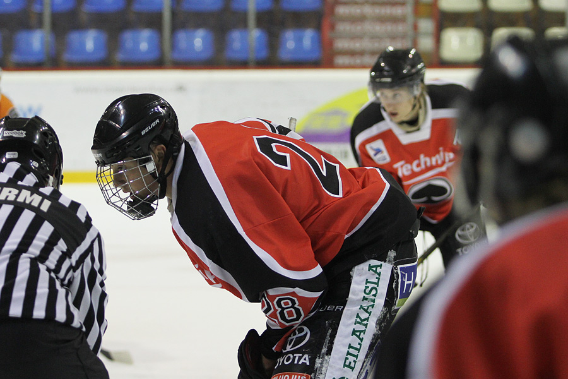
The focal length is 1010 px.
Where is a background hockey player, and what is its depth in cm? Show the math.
Location: (417, 144)
Opposite edges: (383, 53), (459, 254)
Span in pixels = √((459 − 383)² + (254 − 53)²) = 215 px
Physical span ≈ 78.3 cm
Distance = focal length × physical span ÷ span in pixels = 1010 × 78.3 ÷ 215 = 367.8 cm
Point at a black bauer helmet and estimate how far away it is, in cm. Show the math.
Location: (135, 146)
Opposite edges: (127, 215), (141, 93)
Span in pixels = √((141 − 127)² + (215 − 93)²) = 123 px
Physical span ≈ 28.9 cm
Distance = focal length × physical span ÷ span in pixels = 1010 × 28.9 ÷ 123 = 237.3 cm
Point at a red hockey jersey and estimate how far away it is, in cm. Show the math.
Location: (279, 216)
Opposite edges: (173, 187), (389, 246)
Span in pixels = √((389 − 173)² + (246 − 187)²) = 224 px
Physical span ≈ 51.9 cm
Distance = focal length × physical span ÷ span in pixels = 1010 × 51.9 ÷ 224 = 234.0 cm
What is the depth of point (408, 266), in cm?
251.4
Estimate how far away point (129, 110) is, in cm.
240.9
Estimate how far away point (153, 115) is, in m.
2.417
